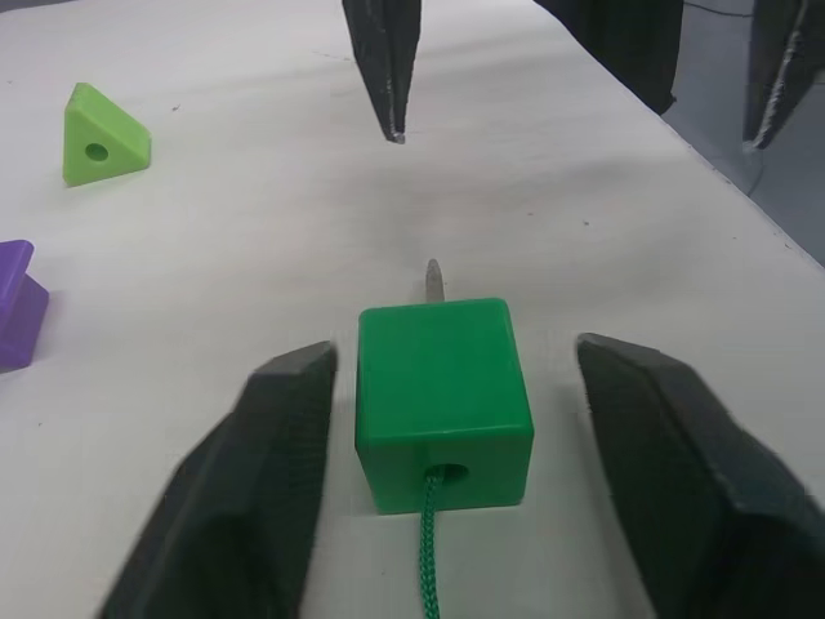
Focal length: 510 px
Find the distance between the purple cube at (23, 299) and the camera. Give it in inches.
Approximately 5.4 in.
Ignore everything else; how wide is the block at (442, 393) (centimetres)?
Approximately 2.8 cm.
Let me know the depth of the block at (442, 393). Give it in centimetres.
Approximately 8.6 cm.
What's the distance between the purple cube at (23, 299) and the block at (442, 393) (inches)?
Approximately 4.8 in.
